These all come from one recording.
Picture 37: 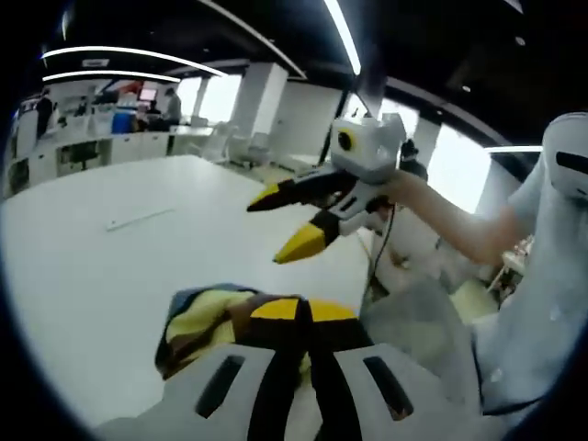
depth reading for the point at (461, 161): 336.9 centimeters
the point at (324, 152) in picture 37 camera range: 101.6 centimeters
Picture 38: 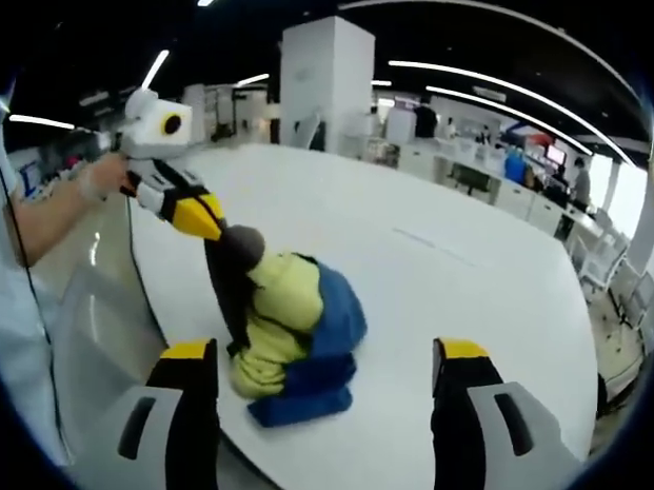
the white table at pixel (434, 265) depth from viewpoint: 46.3 centimeters
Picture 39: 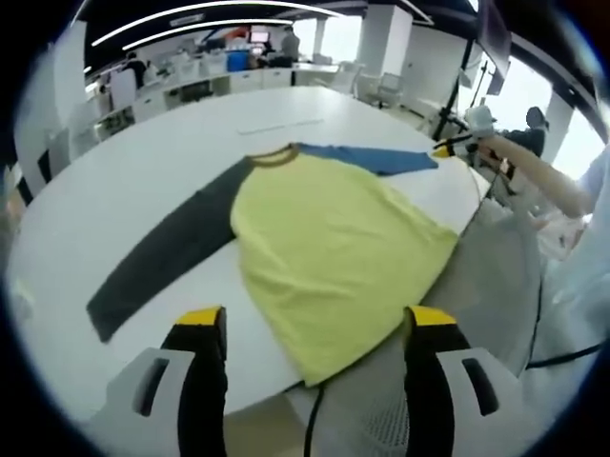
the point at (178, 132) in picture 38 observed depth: 18.0 centimeters
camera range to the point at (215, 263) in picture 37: 37.1 centimeters
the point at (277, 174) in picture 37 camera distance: 464.1 centimeters
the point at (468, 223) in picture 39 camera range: 38.6 centimeters
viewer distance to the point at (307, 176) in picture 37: 23.6 centimeters
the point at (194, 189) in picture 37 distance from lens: 65.7 centimeters
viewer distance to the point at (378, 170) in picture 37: 19.0 centimeters
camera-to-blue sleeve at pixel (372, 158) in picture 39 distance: 50.1 centimeters
